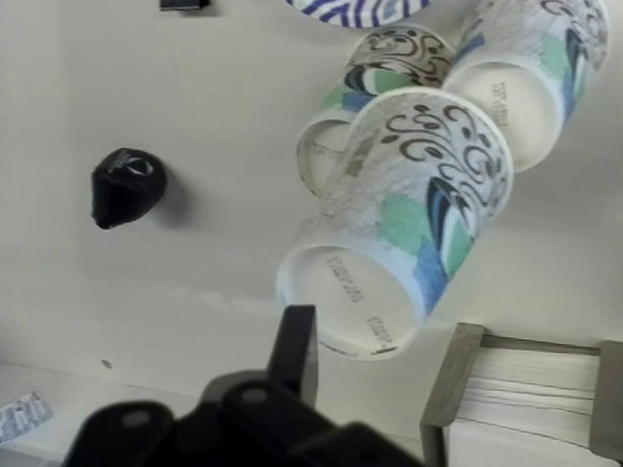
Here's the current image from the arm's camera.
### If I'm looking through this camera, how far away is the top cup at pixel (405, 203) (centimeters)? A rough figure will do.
About 26 centimeters.

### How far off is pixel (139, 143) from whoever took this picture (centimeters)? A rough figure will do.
About 58 centimeters.

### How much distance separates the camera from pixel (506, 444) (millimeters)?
About 468 millimeters.

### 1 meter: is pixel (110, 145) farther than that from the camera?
No.

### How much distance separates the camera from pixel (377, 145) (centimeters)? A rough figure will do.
About 29 centimeters.

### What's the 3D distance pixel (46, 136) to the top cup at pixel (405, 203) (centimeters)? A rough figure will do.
About 46 centimeters.

